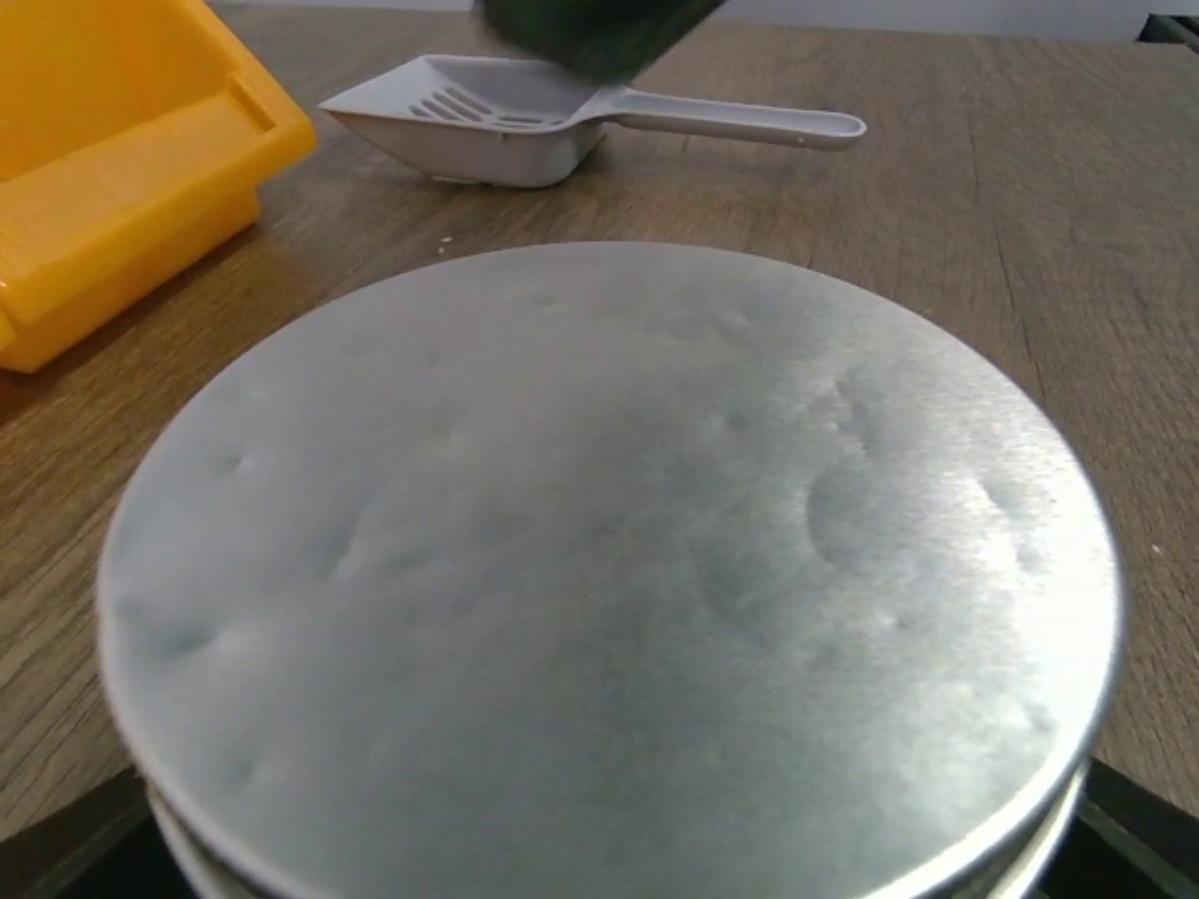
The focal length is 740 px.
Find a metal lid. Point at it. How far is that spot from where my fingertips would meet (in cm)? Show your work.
Where the fingertips would meet: pixel (611, 723), depth ≈ 9.5 cm
Metal lid: pixel (576, 570), depth ≈ 5.4 cm
Forward = object depth - fingertip depth = 5.4 - 9.5 = -4.1 cm
Right of the fingertips ≈ -0.3 cm
Down from the fingertips ≈ -2.6 cm
Straight-line distance = sqrt(forward^2 + right^2 + down^2) = sqrt((-4.1)^2 + (-0.3)^2 + (-2.6)^2) = 4.9 cm
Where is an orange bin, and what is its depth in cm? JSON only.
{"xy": [184, 120], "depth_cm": 20.8}
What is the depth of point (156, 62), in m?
0.230
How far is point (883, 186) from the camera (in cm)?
27.2
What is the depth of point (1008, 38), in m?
0.434
